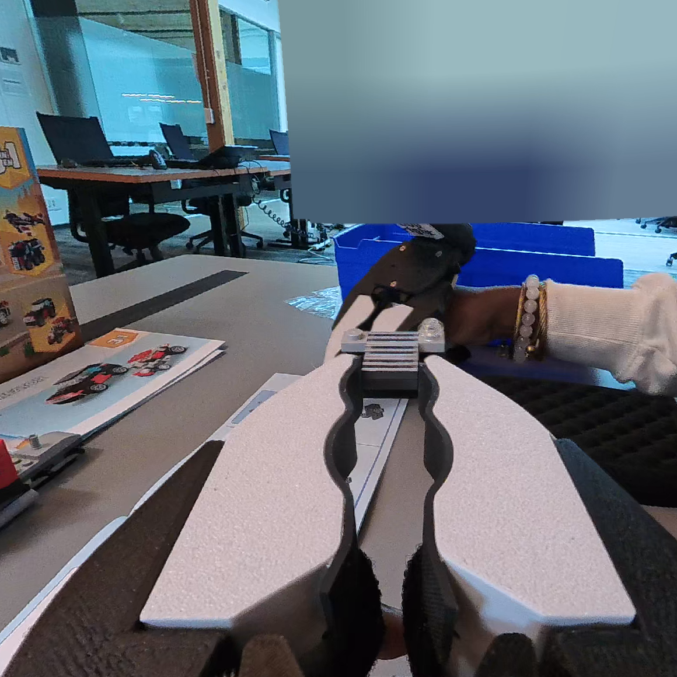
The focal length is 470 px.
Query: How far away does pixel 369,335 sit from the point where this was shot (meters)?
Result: About 0.146 m.
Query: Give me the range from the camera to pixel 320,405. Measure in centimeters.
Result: About 10.4 cm.
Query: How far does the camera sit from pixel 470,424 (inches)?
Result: About 3.7 in.
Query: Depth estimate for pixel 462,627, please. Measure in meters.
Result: About 0.068 m.
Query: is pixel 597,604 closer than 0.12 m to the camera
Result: Yes.
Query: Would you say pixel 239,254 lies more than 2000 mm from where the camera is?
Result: Yes.
